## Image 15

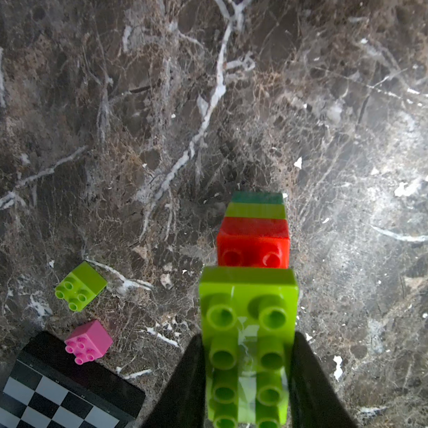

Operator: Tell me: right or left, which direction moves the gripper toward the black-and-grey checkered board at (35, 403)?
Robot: Left.
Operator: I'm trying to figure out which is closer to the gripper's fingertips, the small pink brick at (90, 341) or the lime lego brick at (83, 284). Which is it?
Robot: The lime lego brick.
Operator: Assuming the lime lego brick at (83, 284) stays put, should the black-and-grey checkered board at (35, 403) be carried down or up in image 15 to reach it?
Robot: Up.
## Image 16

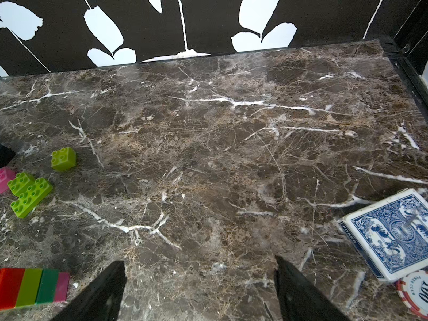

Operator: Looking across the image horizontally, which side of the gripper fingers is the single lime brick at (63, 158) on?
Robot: Left.
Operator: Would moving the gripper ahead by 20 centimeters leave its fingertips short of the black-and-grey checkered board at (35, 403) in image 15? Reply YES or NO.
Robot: NO.
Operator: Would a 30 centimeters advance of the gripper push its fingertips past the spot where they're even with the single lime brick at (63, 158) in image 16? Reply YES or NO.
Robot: YES.
